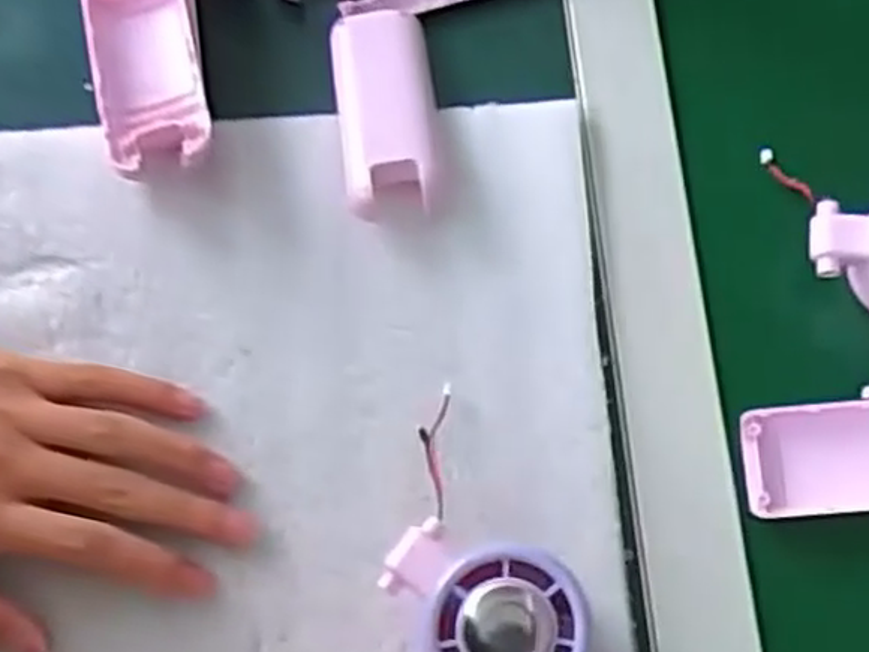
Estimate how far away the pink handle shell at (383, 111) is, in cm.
43.4
